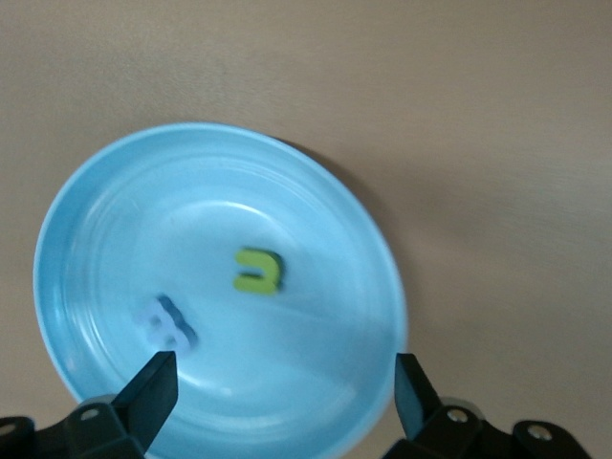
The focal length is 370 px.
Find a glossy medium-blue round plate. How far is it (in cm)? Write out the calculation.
Location: (203, 241)
Edges: (34, 291), (402, 291)
Span in the image = 402 − 34 = 368 px
Real span ≈ 19.4 cm
Depth = focal length × real span ÷ span in the image = 370 × 19.4 ÷ 368 = 19.5 cm
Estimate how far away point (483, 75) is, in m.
0.17
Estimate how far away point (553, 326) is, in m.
0.19
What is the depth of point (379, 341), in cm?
18.8
